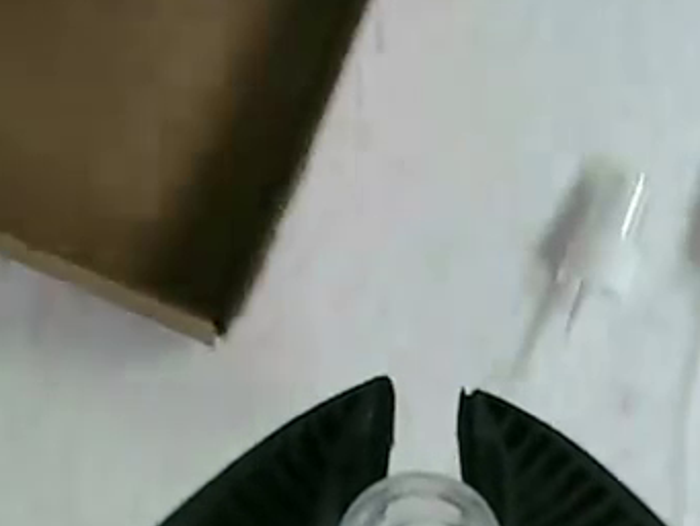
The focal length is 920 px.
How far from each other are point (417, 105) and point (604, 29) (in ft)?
0.233

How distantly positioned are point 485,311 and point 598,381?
0.152 ft

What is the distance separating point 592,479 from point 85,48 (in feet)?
0.738

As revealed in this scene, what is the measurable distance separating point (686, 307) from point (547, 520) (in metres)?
0.228

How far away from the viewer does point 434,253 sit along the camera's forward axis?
0.300 meters

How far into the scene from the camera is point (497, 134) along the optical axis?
30.5 cm

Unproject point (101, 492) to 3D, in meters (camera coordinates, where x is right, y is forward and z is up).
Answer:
(-0.069, 0.269, -0.065)

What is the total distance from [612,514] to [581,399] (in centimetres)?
20.7

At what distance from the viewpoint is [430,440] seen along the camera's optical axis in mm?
295

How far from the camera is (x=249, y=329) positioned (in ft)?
0.942

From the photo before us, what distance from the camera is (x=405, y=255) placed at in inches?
11.74

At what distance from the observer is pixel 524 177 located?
305 mm

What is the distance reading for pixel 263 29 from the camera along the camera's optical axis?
0.967 ft

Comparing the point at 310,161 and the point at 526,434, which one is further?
the point at 310,161

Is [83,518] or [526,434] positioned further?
[83,518]

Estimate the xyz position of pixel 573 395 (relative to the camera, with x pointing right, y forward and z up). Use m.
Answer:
(0.075, 0.303, -0.044)

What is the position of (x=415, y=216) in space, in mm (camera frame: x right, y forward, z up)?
(21, 299, 15)

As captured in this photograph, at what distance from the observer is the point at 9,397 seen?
268mm

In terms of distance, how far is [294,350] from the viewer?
28.9cm

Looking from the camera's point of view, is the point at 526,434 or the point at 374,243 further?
the point at 374,243

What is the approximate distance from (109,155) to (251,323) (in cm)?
6.4
